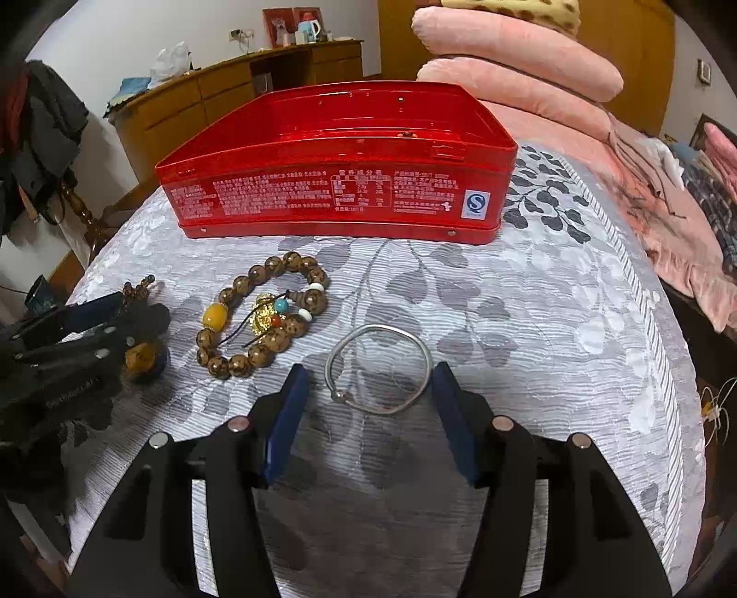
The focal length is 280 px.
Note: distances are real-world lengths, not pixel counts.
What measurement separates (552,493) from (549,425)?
59 mm

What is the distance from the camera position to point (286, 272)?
6.42 inches

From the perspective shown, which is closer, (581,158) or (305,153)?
(305,153)

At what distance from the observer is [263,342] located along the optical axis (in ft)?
0.416

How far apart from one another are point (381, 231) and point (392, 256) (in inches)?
0.73

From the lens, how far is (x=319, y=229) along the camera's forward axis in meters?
0.176

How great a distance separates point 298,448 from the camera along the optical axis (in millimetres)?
103

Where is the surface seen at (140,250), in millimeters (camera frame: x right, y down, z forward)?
(-210, -48, 194)

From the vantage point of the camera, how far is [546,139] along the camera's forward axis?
0.494 m

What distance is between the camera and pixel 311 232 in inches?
7.06

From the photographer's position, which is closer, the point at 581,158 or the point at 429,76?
the point at 581,158

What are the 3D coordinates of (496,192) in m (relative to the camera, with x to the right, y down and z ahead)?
(0.071, -0.061, 0.139)

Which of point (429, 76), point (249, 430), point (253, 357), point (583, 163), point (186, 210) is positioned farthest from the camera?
point (429, 76)

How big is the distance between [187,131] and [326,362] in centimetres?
160.5

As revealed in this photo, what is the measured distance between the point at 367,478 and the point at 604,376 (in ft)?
0.425

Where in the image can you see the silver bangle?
(378,367)

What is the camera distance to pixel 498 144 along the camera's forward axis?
15.5 cm

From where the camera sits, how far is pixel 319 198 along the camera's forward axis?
15.7 cm
